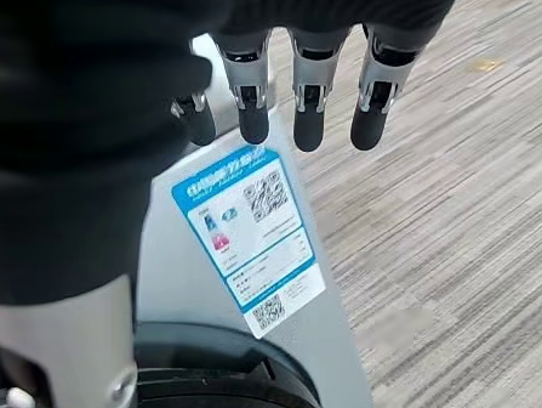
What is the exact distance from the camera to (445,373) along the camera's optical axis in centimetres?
66.2

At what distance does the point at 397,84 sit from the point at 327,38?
1.28 inches

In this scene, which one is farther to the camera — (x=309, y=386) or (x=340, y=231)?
(x=340, y=231)

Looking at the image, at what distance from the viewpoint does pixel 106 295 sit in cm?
7.1

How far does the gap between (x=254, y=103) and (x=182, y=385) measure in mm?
164

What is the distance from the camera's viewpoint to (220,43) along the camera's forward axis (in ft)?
0.382

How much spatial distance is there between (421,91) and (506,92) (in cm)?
27.4

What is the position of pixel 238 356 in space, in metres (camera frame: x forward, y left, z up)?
(0.269, 0.024, -0.110)

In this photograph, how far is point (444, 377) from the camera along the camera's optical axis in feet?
2.154

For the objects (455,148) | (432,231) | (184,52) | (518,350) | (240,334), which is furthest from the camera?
(455,148)

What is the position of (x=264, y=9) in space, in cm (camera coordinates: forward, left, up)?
(7.6, 0.1, 3.7)

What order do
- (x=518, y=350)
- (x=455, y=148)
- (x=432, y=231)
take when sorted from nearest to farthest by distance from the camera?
(x=518, y=350) → (x=432, y=231) → (x=455, y=148)

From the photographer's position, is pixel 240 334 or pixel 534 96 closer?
pixel 240 334

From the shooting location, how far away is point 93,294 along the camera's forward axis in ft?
0.226

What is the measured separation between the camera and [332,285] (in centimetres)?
30.3

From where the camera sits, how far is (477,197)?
0.958m

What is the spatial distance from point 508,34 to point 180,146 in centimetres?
185.9

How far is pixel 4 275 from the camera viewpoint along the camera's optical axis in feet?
0.203

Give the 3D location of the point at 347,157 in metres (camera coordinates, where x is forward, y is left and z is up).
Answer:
(1.262, -0.251, 0.152)

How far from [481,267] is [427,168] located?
37.7 cm

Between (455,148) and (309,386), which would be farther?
(455,148)

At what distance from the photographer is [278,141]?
0.758ft

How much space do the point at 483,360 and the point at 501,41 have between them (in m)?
1.338
